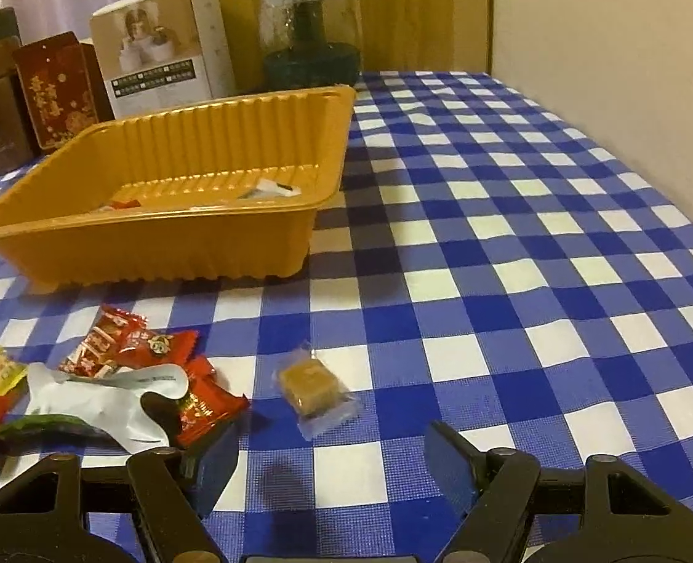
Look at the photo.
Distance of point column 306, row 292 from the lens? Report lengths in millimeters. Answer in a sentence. It's 260 mm away.
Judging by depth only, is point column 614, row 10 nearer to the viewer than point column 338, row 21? yes
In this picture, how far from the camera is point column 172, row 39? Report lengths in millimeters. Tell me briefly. 451 mm, roughly.
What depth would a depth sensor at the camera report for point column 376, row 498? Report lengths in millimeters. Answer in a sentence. I'd estimate 160 mm.
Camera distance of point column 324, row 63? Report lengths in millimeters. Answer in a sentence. The camera is 517 mm from point column 324, row 63.
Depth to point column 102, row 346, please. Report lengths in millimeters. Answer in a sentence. It's roughly 220 mm from the lens.
